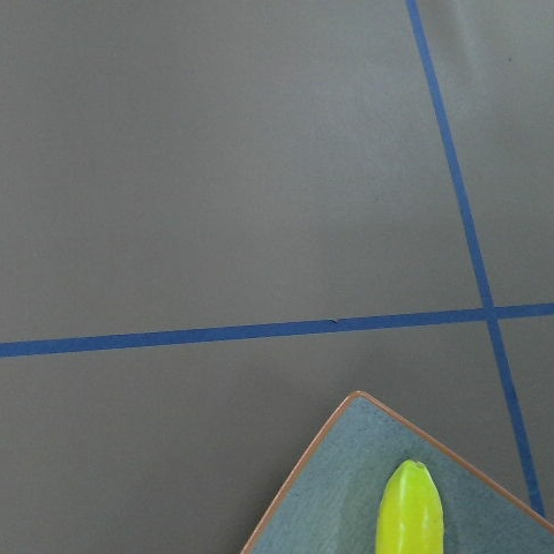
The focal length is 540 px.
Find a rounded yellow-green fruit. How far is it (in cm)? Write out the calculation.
Pixel: (410, 513)
Opposite edges: (380, 506), (441, 506)
Span in the image = 441 - 380 = 61 px
True span: about 3.5 cm
Distance = focal length * true span / span in the image = 540 * 3.5 / 61 = 31.0 cm
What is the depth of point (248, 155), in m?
0.446
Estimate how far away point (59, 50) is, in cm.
44.6
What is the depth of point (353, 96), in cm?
48.0
